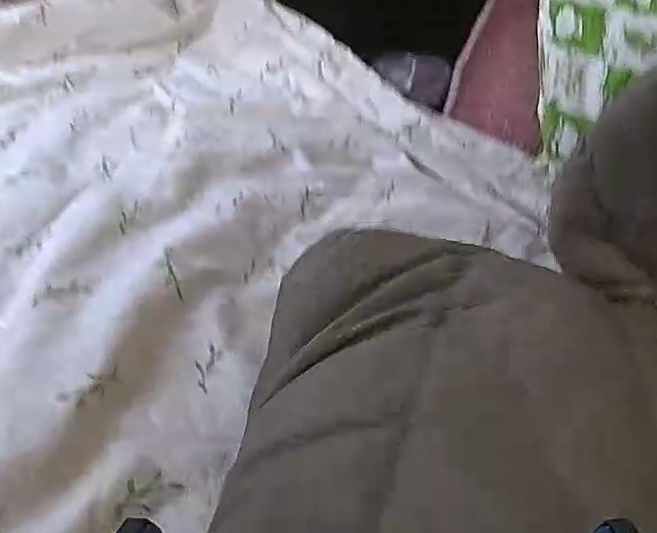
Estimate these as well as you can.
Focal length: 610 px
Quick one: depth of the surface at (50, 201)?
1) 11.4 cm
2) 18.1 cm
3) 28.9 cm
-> 3
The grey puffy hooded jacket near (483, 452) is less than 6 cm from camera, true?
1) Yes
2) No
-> 2
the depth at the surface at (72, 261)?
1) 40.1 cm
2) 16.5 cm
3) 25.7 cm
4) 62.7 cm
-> 3
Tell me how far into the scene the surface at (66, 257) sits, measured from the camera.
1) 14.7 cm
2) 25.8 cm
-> 2
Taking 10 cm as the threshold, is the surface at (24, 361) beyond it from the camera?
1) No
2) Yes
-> 2
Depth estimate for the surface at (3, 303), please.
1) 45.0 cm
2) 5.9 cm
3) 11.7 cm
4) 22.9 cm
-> 4
